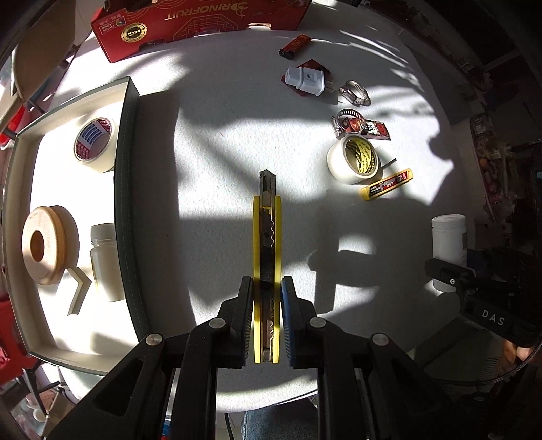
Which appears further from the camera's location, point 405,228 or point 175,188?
point 405,228

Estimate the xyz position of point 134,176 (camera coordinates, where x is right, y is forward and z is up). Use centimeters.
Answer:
(-12.5, 16.5, 5.2)

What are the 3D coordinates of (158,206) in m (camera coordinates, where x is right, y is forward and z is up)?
(-0.096, 0.169, 0.021)

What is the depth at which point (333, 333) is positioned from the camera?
0.230 ft

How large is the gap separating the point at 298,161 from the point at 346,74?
180 mm

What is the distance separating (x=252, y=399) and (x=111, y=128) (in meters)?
0.306

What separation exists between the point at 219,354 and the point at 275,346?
0.215ft

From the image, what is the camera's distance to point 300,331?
74 mm

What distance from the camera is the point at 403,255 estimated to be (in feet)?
0.731

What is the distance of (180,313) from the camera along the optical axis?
0.552 ft

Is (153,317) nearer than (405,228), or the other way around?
(153,317)

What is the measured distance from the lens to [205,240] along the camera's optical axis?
0.580ft

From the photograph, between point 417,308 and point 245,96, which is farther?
point 417,308

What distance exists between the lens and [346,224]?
20.6 centimetres

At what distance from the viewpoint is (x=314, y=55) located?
21.5 cm

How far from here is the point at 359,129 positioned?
7.98 inches

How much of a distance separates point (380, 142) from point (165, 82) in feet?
0.903
